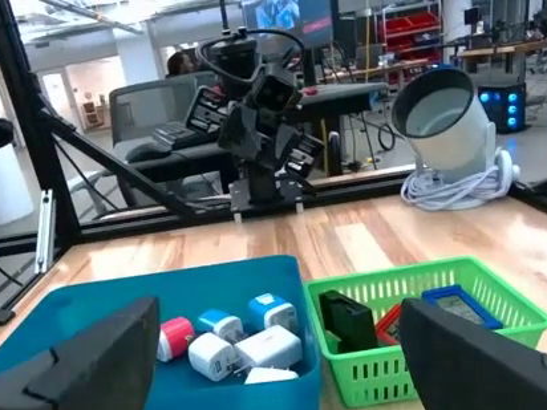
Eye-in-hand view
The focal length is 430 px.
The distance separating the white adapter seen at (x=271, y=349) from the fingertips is 10.2 in.
